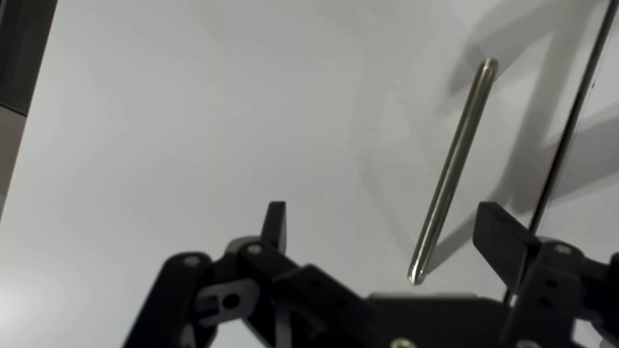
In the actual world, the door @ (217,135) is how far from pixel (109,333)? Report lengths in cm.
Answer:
17.4 cm
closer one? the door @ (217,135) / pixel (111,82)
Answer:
the door @ (217,135)
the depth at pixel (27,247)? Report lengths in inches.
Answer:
12.0 in
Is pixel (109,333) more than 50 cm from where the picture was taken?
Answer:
no
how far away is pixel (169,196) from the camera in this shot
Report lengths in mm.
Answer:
255 mm
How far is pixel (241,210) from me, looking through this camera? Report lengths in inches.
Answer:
9.2 in
